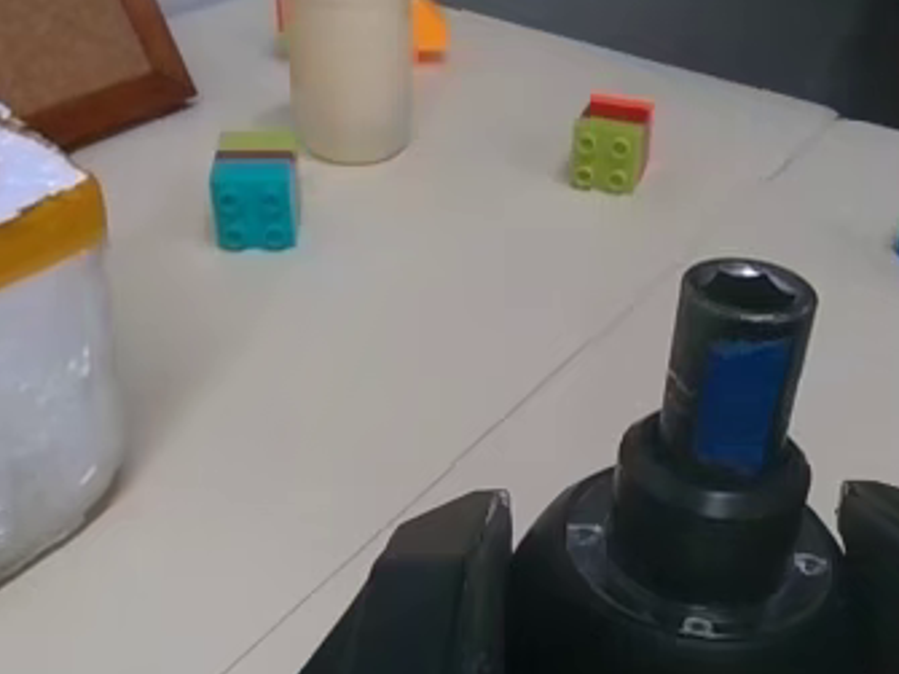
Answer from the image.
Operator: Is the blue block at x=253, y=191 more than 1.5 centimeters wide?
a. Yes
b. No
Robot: a
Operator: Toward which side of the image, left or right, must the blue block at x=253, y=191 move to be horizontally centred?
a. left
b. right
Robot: b
